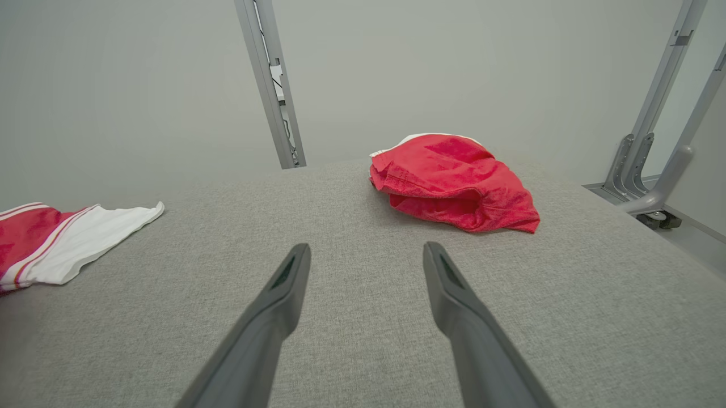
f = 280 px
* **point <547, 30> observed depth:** 25.2 inches.
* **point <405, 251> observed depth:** 9.8 inches.
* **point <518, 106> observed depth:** 29.0 inches.
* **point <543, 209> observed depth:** 11.8 inches.
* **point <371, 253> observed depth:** 9.9 inches.
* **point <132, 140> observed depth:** 26.3 inches.
